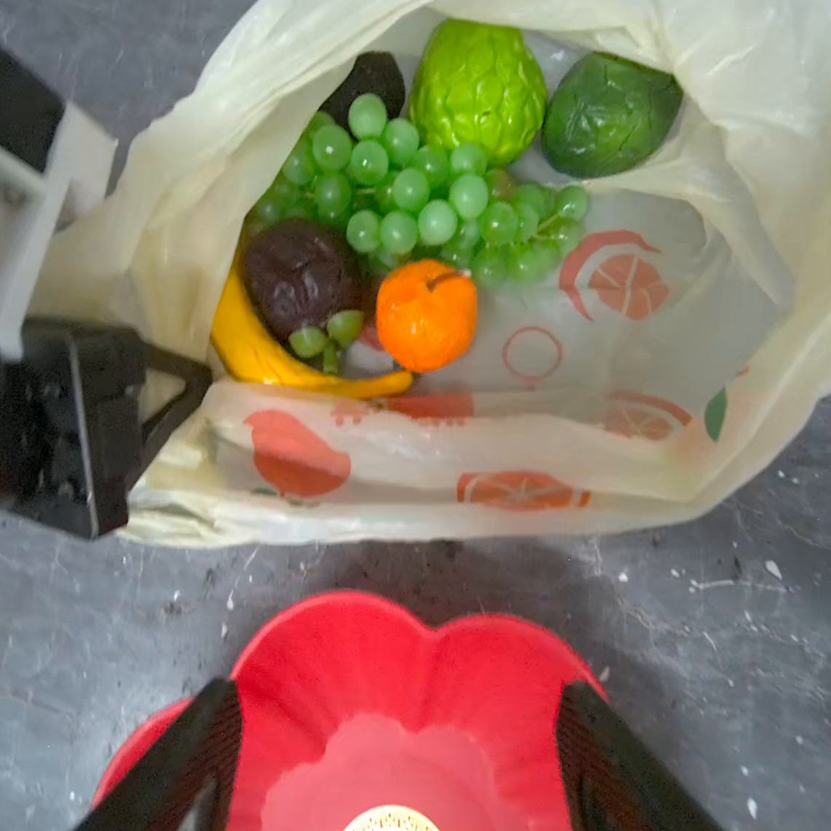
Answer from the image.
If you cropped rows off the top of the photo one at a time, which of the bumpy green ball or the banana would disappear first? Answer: the bumpy green ball
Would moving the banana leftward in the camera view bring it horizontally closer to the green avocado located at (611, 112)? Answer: no
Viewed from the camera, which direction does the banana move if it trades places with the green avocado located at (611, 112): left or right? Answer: right
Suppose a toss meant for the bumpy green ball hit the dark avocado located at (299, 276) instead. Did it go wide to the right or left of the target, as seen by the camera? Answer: left
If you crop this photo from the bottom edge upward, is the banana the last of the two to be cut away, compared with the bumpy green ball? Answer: no
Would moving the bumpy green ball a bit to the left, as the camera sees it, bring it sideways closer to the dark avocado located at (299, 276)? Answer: yes
